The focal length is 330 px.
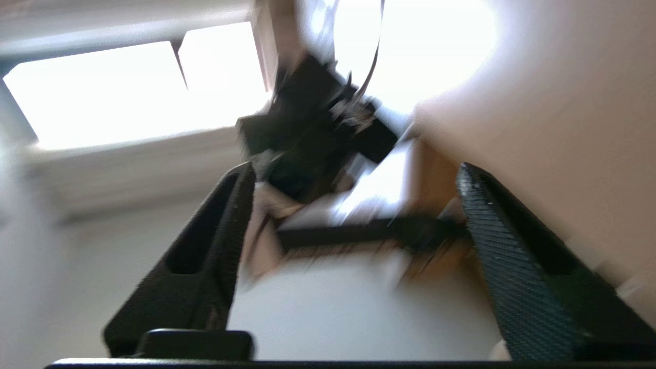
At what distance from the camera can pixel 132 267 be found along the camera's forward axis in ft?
7.519

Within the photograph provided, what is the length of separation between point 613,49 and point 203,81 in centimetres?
262.9

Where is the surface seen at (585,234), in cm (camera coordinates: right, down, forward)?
(31.8, 6.1, 40.6)

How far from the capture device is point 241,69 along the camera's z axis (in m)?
2.508

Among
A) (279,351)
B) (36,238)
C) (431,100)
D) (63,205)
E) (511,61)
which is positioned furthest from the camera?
(63,205)

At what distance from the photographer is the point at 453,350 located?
170.7 cm

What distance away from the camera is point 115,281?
223.1 centimetres

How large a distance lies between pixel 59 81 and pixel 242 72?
1.259 m

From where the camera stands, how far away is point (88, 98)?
7.846 ft

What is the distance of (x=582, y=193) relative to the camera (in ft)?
1.293

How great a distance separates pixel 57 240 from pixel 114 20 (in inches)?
61.50

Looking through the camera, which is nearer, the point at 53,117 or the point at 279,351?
the point at 279,351

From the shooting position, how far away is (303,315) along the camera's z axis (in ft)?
5.940

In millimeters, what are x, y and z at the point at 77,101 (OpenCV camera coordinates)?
(-1838, -612, 2386)

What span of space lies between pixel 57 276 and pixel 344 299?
1.977 m

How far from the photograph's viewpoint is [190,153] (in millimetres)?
2517

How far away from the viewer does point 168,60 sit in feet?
7.900

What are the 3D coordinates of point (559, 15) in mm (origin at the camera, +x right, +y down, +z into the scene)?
(257, -191, 366)

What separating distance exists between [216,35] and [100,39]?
2.506 feet

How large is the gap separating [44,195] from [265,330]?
1.903m

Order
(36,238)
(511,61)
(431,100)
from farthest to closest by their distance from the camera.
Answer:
(36,238), (431,100), (511,61)

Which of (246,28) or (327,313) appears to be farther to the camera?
(246,28)

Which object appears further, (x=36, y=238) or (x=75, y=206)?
(x=75, y=206)
